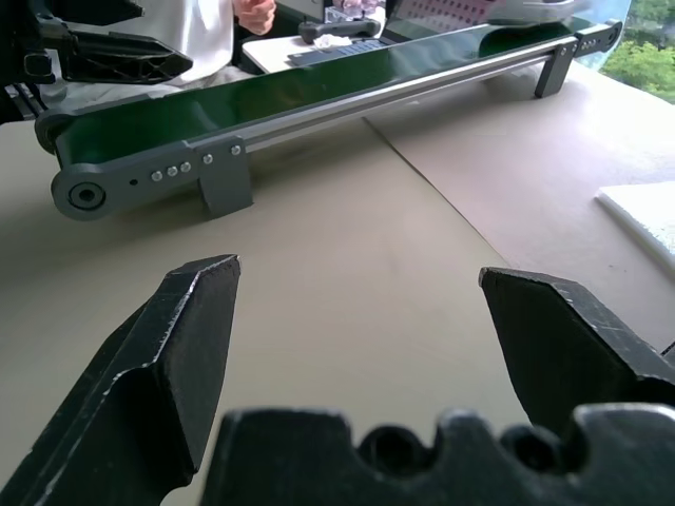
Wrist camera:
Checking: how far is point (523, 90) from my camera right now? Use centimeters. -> Depth: 54.6 centimetres.
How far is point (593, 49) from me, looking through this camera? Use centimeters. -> The depth is 52.5 centimetres.
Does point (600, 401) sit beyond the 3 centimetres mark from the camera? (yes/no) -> yes
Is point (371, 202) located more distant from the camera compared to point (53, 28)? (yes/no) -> yes
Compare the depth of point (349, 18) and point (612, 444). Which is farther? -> Point (349, 18) lies farther out.
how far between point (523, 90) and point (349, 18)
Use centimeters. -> ~56.4 centimetres
